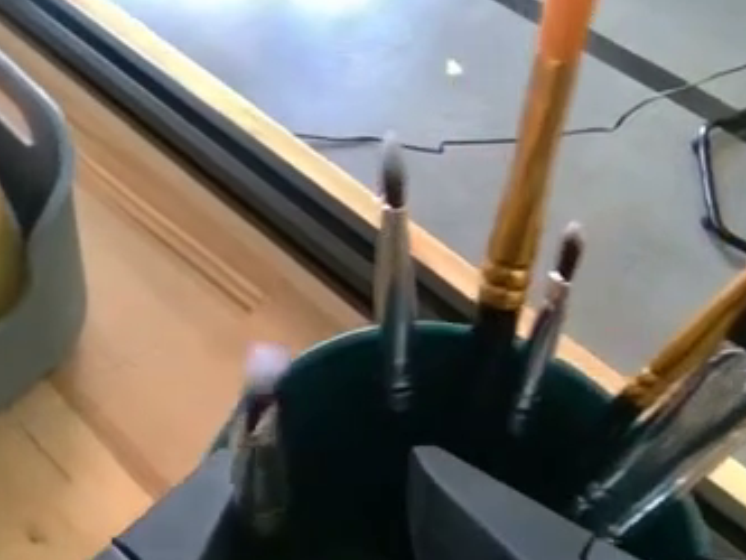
Say the gripper slides left. Does it end up farther from the thin paintbrush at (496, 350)?
Yes.
Up or down: which image direction moves the gripper toward the thin paintbrush?
Up.
